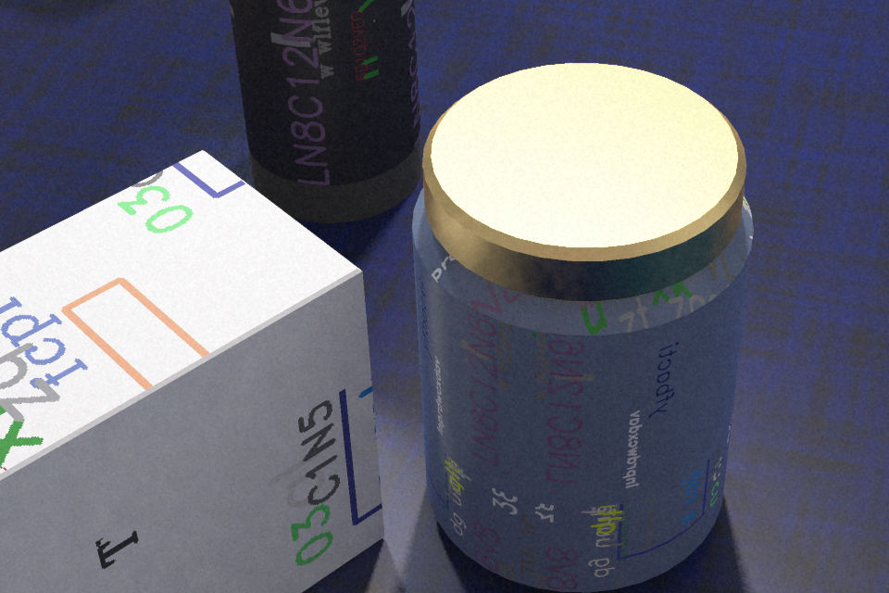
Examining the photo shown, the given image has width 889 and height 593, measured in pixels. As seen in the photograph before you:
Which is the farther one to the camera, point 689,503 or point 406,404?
point 406,404

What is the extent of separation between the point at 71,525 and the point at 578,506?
11.6cm

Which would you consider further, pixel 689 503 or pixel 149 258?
pixel 689 503

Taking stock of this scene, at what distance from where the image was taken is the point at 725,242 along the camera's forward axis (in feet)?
1.211

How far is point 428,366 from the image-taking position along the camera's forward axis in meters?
0.402

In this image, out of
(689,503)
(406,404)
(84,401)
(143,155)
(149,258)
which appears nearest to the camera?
(84,401)

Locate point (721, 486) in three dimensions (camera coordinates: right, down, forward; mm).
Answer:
(70, 48, 429)

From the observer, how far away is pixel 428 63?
0.602m

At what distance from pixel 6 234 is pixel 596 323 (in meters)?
0.247

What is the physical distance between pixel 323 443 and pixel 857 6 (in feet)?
1.033

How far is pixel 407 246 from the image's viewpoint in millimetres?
528

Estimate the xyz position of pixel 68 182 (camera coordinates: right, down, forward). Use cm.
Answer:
(-12.3, -3.7, 55.7)

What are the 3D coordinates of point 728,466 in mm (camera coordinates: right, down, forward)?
(76, 45, 456)

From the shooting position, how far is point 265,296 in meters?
0.374

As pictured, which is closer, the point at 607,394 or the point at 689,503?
the point at 607,394

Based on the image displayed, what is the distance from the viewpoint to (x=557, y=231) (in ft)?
1.168

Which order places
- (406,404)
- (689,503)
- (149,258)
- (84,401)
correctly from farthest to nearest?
(406,404)
(689,503)
(149,258)
(84,401)

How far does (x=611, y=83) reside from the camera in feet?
1.296

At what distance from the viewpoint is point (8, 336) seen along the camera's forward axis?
0.367 metres

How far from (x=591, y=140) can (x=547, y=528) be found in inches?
3.67

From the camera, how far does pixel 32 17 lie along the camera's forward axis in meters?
0.633

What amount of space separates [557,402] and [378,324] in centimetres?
13.5

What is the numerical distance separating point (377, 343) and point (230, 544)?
0.112m
